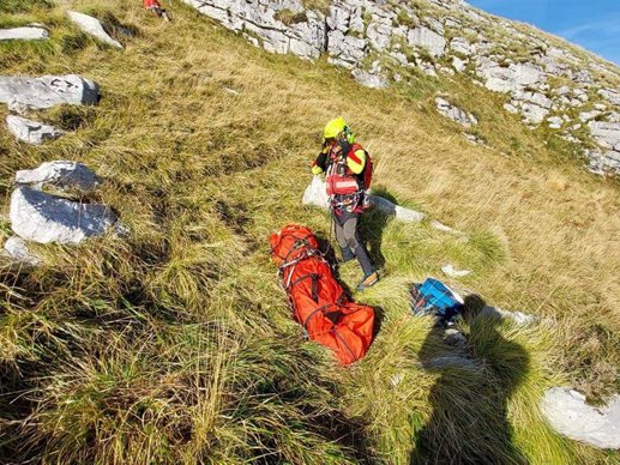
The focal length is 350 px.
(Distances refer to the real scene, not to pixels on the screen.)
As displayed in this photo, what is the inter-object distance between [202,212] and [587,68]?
95.2 ft

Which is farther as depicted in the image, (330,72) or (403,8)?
(403,8)

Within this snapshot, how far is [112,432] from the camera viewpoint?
102 inches

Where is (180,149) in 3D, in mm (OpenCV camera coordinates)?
(-2465, -1618, 7180)

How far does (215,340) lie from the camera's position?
3.65m

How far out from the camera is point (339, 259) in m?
5.70

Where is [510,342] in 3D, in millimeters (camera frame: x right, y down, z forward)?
(2401, 1315, 3935)

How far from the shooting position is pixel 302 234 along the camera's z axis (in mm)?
5221

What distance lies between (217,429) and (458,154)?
12988 mm

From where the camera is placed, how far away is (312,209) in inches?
259

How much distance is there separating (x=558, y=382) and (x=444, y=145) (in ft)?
38.5

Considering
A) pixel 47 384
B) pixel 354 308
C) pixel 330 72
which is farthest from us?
pixel 330 72

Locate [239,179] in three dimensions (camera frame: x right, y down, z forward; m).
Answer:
(-1.29, -1.01, 6.84)

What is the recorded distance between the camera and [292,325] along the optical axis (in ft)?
13.5

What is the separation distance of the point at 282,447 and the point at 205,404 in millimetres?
667

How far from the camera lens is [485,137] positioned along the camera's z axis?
55.7ft

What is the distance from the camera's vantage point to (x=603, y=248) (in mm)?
8141

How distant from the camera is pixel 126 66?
944 centimetres

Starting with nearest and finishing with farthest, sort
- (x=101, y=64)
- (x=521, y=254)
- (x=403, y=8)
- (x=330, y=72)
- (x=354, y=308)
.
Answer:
1. (x=354, y=308)
2. (x=521, y=254)
3. (x=101, y=64)
4. (x=330, y=72)
5. (x=403, y=8)

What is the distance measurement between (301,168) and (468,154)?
29.0ft

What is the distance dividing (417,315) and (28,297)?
3827 millimetres

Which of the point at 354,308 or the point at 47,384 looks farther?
the point at 354,308
